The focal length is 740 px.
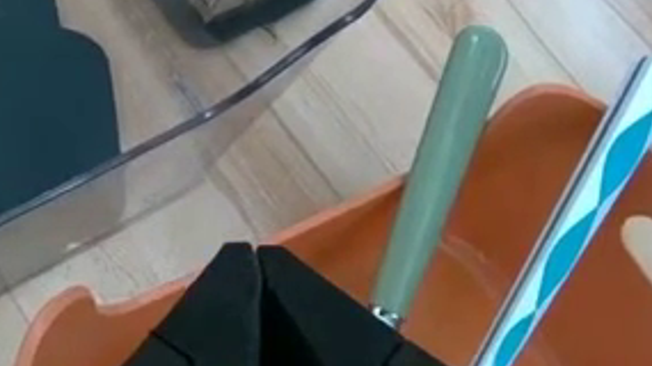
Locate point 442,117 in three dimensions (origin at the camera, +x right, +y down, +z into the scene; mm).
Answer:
(34, -20, 237)

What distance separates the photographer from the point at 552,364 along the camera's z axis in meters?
0.288

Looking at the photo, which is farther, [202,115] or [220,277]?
[202,115]

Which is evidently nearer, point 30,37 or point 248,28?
point 30,37

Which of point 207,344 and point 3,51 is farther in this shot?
point 3,51

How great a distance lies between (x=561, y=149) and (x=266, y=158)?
10.1 centimetres

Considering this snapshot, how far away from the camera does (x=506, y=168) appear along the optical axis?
265mm

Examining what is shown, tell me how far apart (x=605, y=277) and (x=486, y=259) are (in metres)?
0.042

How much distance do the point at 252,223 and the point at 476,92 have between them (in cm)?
8.8

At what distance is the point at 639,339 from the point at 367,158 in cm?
11.0

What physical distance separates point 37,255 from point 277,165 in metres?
0.099

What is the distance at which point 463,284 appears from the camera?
11.46 inches

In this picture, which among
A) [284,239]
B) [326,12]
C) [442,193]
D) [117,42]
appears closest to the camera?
[284,239]

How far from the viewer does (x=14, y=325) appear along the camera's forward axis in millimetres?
218

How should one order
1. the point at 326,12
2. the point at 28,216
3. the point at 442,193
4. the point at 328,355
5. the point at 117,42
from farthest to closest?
the point at 326,12 → the point at 117,42 → the point at 442,193 → the point at 28,216 → the point at 328,355

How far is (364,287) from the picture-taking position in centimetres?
26.6

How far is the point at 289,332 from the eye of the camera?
3.14 inches

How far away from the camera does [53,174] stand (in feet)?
0.756

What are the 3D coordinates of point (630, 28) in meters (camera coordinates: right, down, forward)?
(0.153, -0.080, 0.414)

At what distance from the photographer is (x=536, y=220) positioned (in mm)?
274

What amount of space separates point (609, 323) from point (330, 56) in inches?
5.68

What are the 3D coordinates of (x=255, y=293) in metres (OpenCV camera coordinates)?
(-0.008, 0.013, 0.086)

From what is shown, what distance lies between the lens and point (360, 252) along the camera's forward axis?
0.254m
